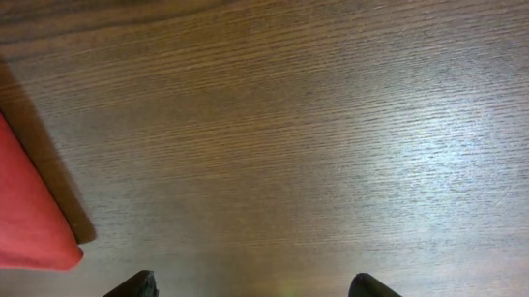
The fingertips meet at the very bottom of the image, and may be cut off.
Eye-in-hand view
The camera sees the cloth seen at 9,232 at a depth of 24.2 centimetres.
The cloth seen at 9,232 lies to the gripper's left.
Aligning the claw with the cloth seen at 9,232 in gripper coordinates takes 19.0 centimetres to the left and 7.1 centimetres down.
